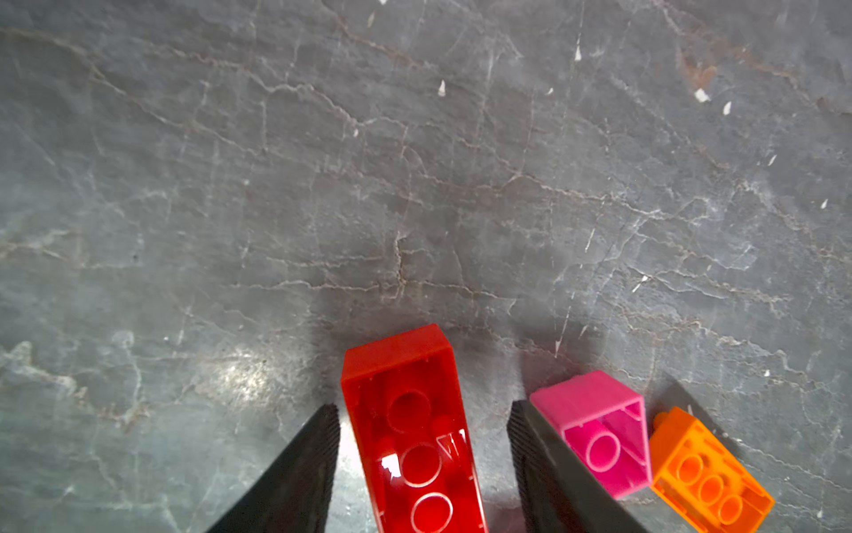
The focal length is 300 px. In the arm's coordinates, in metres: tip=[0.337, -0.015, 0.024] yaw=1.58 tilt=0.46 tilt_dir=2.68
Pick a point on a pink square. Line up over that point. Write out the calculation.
Pink square: pixel (593, 409)
Spot straight below the gripper: (425, 424)
Gap right in the image ≈ 0.056 m
Gap up in the image ≈ 0.001 m
Image right, in the arm's axes = (cos(yaw), sin(yaw)) = (cos(1.58), sin(1.58)) = (-0.009, 1.000)
Image up, in the arm's axes = (-sin(yaw), cos(yaw)) = (-1.000, -0.009)
Move = gap right · image right + gap up · image up = 0.056 · (-0.009, 1.000) + 0.001 · (-1.000, -0.009) = (-0.002, 0.056) m
Target = tip + move = (0.337, -0.015) + (-0.002, 0.056) = (0.335, 0.041) m
Length of the move = √((-0.002)² + 0.056²) = 0.056 m
Lined up before the move (within 0.02 m)? 0.056 ≥ 0.02, so no
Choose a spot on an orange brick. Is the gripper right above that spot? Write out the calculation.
Orange brick: pixel (702, 482)
Spot straight below the gripper: (425, 424)
Gap right in the image ≈ 0.118 m
Gap up in the image ≈ -0.039 m
Image right, in the arm's axes = (cos(yaw), sin(yaw)) = (cos(1.58), sin(1.58)) = (-0.009, 1.000)
Image up, in the arm's axes = (-sin(yaw), cos(yaw)) = (-1.000, -0.009)
Move = gap right · image right + gap up · image up = 0.118 · (-0.009, 1.000) + (-0.039) · (-1.000, -0.009) = (0.038, 0.118) m
Target = tip + move = (0.337, -0.015) + (0.038, 0.118) = (0.375, 0.103) m
Length of the move = √(0.038² + 0.118²) = 0.124 m
Lined up (within 0.02 m)? 0.124 ≥ 0.02, so no
